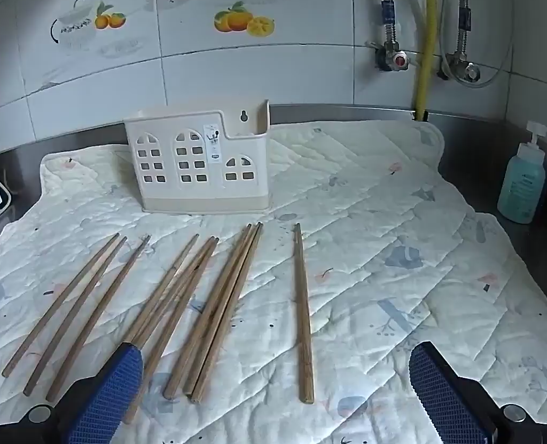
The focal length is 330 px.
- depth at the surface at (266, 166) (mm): 422
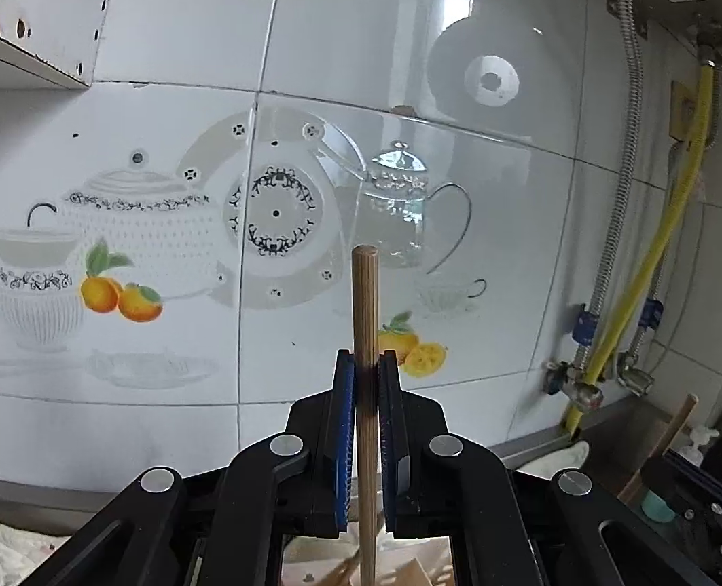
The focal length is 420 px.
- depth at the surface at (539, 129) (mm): 366
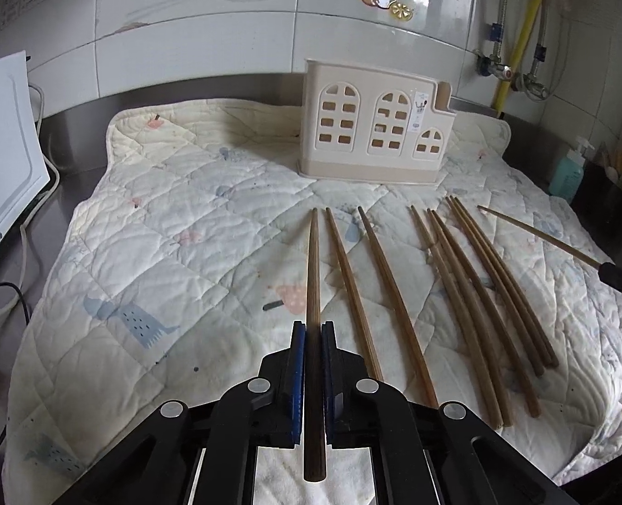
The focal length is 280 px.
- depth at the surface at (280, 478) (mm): 107
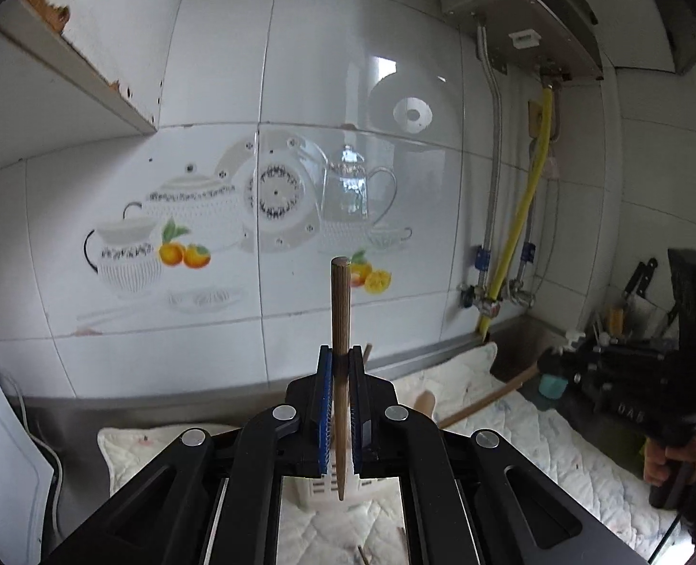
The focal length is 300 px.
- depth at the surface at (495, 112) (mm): 377
